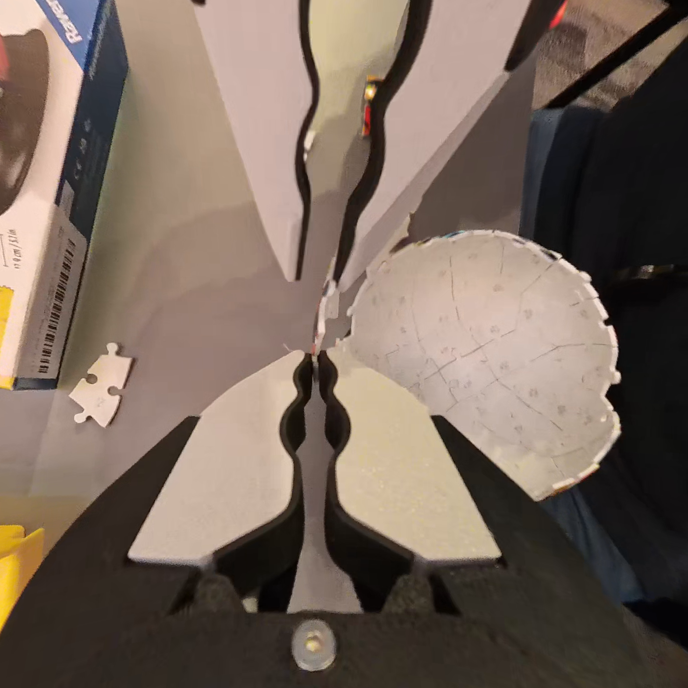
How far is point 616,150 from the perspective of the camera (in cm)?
29.9

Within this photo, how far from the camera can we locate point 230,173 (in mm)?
237

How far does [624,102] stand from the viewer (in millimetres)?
317

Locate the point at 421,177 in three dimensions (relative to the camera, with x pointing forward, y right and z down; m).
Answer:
(0.101, 0.018, -0.040)

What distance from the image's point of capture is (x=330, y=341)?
25.1 centimetres

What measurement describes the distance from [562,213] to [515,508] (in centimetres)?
31.6

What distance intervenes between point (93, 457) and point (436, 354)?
8.50 inches

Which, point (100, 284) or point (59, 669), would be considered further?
point (100, 284)

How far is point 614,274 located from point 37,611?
333mm

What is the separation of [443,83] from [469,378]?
190mm

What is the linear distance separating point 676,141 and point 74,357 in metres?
0.376

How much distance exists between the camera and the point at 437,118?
9.2 cm

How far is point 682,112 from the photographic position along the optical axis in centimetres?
26.0

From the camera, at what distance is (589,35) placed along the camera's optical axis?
1.378 meters

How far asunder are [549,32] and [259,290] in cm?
156.5

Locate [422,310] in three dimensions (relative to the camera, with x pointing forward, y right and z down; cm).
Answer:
(24.3, 4.7, -1.8)

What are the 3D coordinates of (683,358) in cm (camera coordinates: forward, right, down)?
(24.4, 20.2, 1.2)

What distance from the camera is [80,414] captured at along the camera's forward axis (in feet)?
0.619

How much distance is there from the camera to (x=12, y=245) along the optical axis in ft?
0.503
